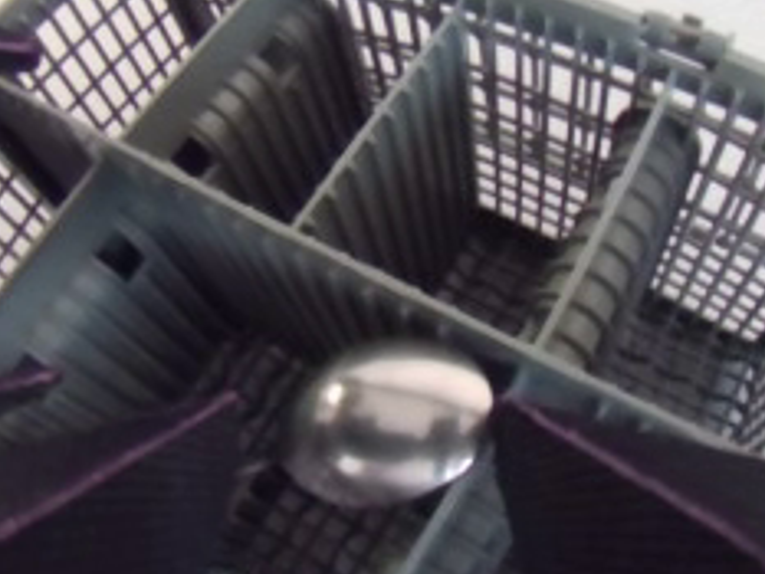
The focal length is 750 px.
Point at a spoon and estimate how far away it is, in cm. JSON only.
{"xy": [382, 424], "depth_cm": 11.6}
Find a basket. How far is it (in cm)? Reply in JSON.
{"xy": [674, 191], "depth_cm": 15.0}
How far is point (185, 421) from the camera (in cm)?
8.7
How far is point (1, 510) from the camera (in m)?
0.050
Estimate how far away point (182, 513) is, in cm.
8.3
